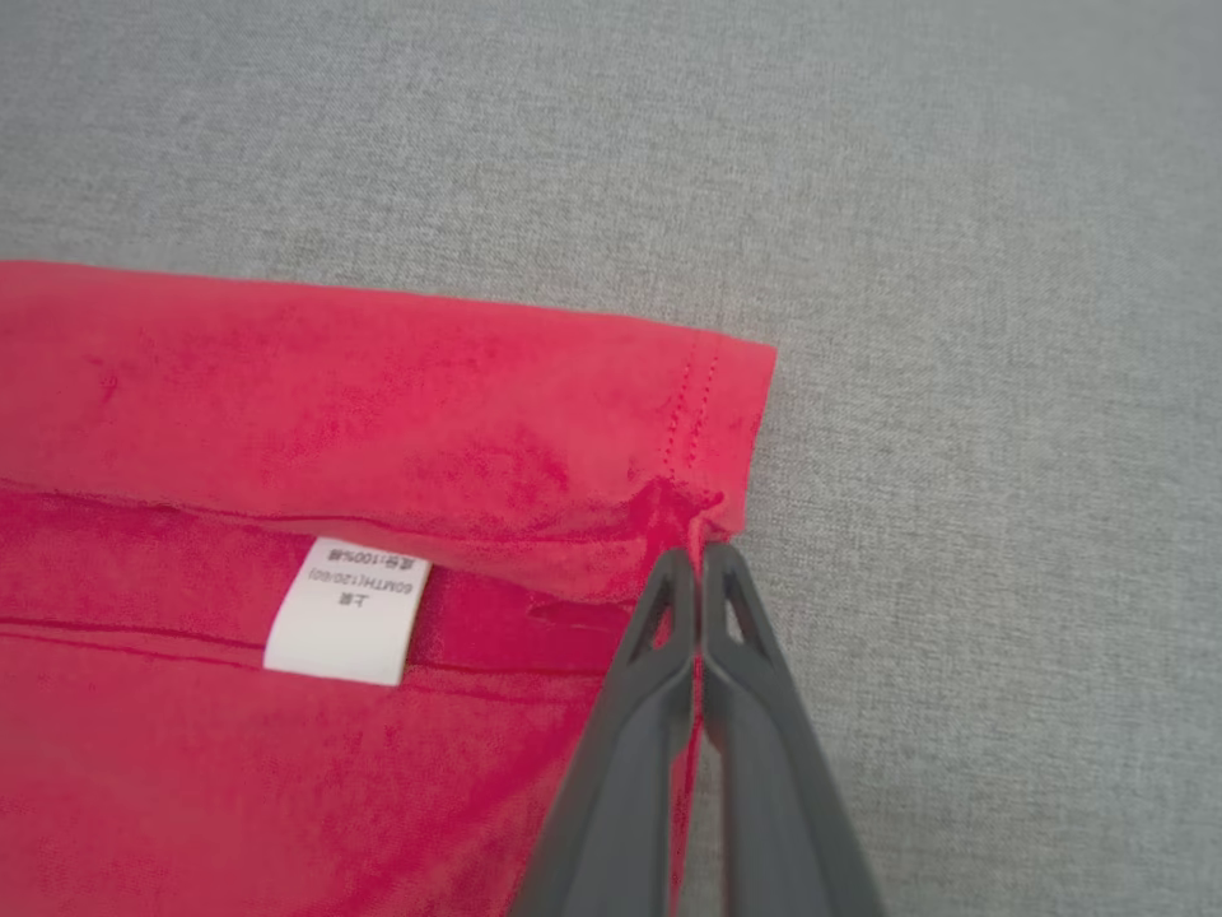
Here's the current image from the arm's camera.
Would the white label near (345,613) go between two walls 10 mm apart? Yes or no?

no

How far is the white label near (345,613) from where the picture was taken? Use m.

The white label near (345,613) sits about 0.119 m away.

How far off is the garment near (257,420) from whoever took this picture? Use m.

Roughly 0.124 m.

